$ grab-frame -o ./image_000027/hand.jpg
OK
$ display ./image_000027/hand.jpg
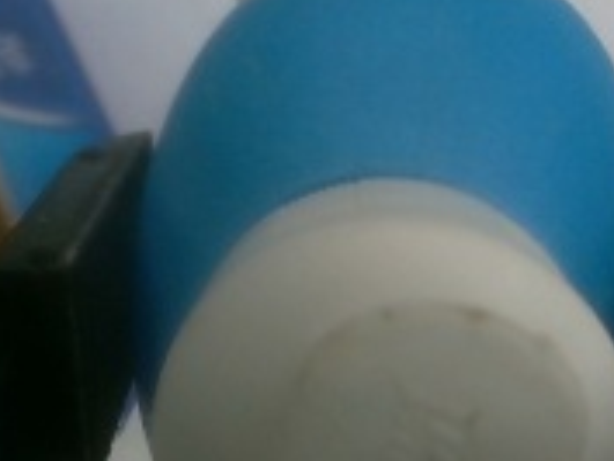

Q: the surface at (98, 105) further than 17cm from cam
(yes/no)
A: Yes.
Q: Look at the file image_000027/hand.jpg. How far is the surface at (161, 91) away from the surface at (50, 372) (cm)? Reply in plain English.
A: roughly 30cm
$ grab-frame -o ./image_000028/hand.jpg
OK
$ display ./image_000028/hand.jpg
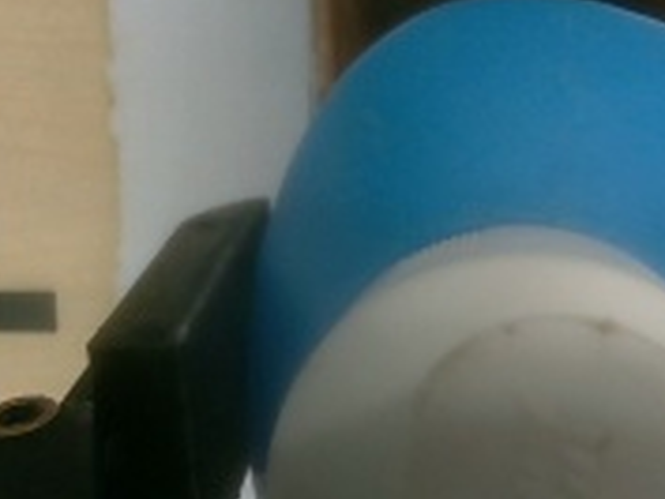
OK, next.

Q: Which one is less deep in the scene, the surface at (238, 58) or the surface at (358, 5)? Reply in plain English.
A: Should be the surface at (358, 5).
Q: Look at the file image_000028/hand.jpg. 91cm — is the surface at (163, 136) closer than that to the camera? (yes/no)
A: Yes.
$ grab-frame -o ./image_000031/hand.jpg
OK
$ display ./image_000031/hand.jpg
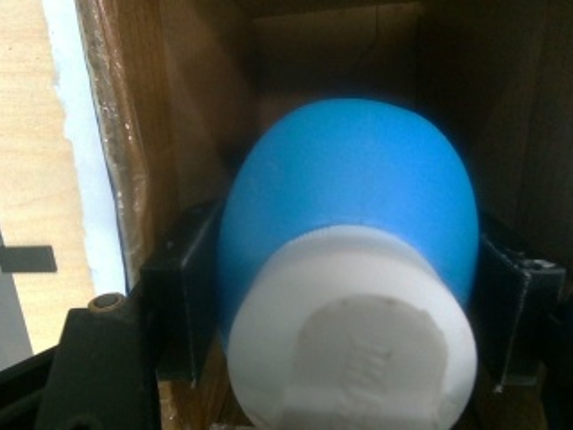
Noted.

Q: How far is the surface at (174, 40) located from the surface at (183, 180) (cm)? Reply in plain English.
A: roughly 4cm
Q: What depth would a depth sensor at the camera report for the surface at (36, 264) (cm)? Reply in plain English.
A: That's 29cm.
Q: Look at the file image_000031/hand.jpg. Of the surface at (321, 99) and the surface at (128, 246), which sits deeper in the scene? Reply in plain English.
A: It's the surface at (321, 99).
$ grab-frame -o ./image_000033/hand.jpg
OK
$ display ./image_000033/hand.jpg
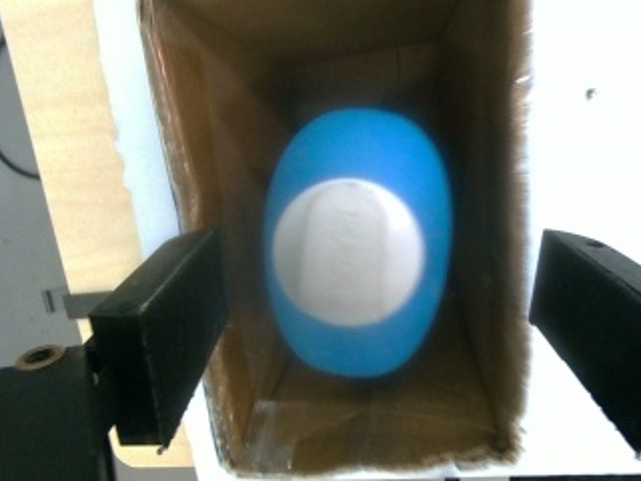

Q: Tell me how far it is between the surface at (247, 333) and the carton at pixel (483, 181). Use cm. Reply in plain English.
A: approx 10cm
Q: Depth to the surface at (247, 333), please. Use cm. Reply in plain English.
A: It's 16cm away.
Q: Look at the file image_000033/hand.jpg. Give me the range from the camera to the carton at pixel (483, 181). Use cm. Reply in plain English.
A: Around 14cm.
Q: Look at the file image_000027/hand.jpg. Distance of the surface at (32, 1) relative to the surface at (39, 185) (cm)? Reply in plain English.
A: Roughly 12cm.
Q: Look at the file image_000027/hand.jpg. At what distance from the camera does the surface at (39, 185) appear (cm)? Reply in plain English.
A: Somewhere near 23cm.
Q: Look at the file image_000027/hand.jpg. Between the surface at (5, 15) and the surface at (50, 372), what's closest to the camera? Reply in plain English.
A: The surface at (50, 372), I think.
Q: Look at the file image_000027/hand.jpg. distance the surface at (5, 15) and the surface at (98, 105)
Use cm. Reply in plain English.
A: Close to 9cm.
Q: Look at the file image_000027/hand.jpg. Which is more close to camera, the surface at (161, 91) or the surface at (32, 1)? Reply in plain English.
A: Looks like the surface at (32, 1).
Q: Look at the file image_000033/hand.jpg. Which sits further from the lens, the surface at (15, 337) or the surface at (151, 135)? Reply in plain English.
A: The surface at (15, 337) is the more distant one.
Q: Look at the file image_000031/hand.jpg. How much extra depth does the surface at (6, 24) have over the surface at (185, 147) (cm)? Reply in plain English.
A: Just about 14cm.
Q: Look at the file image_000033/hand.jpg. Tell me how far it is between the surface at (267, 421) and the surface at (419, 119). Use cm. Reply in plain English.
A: Roughly 20cm.
